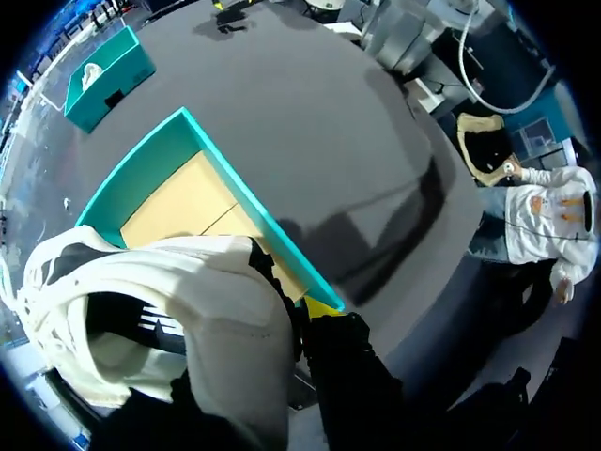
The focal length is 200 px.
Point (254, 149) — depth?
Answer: 0.381 m
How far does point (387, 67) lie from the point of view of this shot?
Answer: 0.688 m
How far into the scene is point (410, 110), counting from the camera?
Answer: 0.449 m
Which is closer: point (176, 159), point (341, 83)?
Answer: Point (176, 159)
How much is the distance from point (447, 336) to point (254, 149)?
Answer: 2.112 m
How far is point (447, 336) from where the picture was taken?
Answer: 1.216 m
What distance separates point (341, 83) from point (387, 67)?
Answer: 0.605 m
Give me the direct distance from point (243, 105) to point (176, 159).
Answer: 0.196 m
